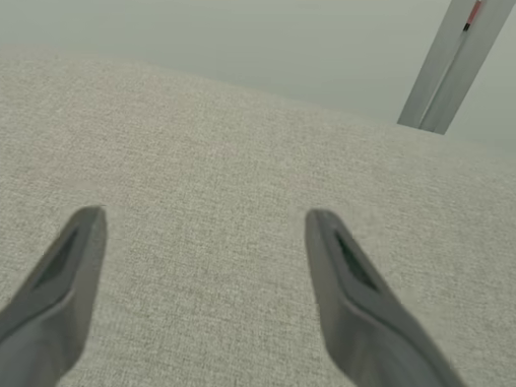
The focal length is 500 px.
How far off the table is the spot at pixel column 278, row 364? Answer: 0.0 centimetres.
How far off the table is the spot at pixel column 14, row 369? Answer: 12.0 centimetres.
